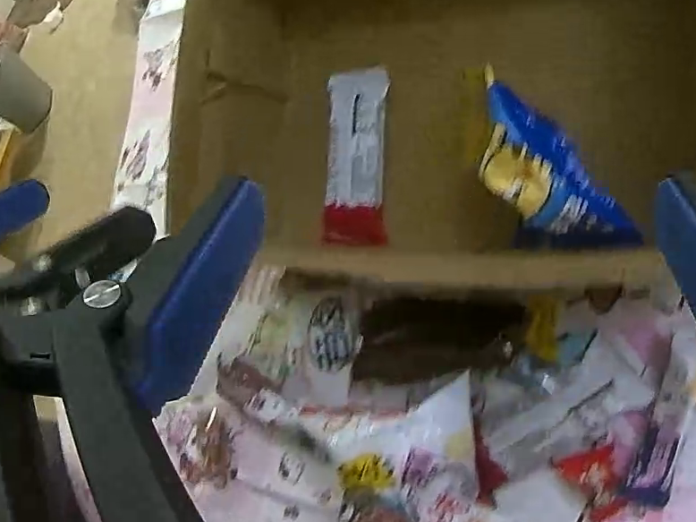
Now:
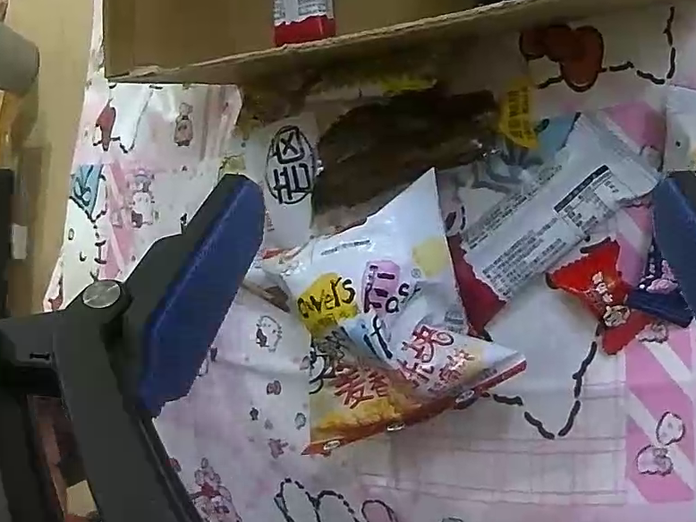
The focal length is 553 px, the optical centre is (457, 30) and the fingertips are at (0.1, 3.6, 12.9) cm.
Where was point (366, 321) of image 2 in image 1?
[401, 493]
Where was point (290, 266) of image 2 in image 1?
[333, 434]
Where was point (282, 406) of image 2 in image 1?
out of view
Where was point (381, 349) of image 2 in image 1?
[411, 515]
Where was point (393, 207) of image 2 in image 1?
[431, 404]
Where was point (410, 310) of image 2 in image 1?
[436, 483]
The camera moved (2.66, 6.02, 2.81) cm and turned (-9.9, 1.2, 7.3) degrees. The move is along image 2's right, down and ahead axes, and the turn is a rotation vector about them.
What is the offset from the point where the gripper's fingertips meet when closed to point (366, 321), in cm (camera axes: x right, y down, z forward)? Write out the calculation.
Match in image 1: (401, 493)
Lens distortion: too large to triangulate
Depth ≈ 16.8 cm
Right of the camera ≈ -3.1 cm
Down from the camera ≈ 9.9 cm
From the fingertips = (right, down, depth) − fingertips = (-3.1, 9.9, 16.8) − (0.1, 3.6, 12.9) = (-3.2, 6.3, 3.9) cm
Would the fingertips close on that exact spot? no
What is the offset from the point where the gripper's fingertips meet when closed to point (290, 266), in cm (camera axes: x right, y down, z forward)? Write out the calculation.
Match in image 1: (333, 434)
Lens distortion: significant, but it mostly cancels in the depth
Without the rotation = (333, 434) rotated by (9.9, -1.2, -7.3) degrees = (376, 315)
Parallax in x = 376 − 290 = 86 px
Pixels from centre = 376 − 457 = -81 px
Depth = (focal length × move right − pixels from centre × move ahead) / parallax = (553 × 2.66 − (-81) × 2.81) / 86 = (1470.98 − (-227.61)) / 86 = 1698.59 / 86 = 19.8 cm
Right of the camera ≈ -6.6 cm
Down from the camera ≈ 9.4 cm
From the fingertips = (right, down, depth) − fingertips = (-6.6, 9.4, 19.8) − (0.1, 3.6, 12.9) = (-6.7, 5.8, 6.9) cm
Would the fingertips close on that exact spot? no
